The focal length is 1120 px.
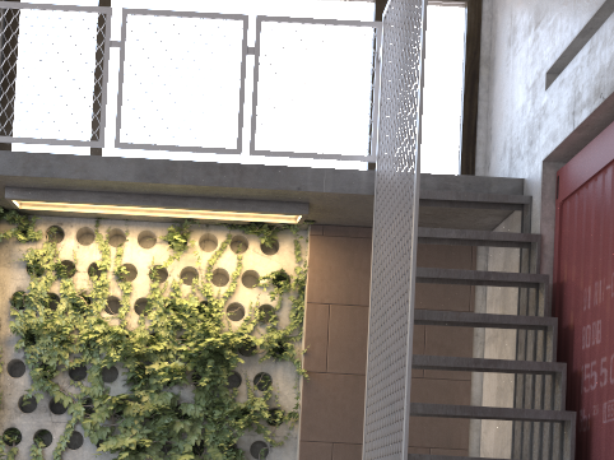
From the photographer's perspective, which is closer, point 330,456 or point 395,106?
point 395,106

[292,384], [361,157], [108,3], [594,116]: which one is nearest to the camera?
[594,116]

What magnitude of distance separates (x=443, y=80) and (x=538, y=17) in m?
1.22

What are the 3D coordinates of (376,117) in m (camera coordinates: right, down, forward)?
(0.44, -0.71, 7.73)

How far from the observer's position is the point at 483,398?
817 cm

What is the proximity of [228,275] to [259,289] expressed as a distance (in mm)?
260

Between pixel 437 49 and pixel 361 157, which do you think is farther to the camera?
pixel 437 49

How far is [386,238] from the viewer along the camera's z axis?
6.94m

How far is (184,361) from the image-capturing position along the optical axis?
8.03m

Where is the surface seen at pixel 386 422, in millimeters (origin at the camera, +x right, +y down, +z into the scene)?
(461, 1087, 6380)

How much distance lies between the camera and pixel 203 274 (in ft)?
27.5

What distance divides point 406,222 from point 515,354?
1.64 metres

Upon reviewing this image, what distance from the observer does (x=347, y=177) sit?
762cm

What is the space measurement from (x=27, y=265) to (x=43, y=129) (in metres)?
1.04

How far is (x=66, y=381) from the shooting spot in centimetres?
808

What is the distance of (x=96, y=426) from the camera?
7.91 m

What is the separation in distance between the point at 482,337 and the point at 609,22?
2.62 m

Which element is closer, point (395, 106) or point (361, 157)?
point (395, 106)

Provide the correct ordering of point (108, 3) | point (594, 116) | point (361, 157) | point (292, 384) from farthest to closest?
point (108, 3) → point (292, 384) → point (361, 157) → point (594, 116)

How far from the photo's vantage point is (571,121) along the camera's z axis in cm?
692

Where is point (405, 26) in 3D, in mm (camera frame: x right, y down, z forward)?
(551, -1139, 6920)

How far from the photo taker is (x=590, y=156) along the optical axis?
6.81 meters

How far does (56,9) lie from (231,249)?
214 centimetres
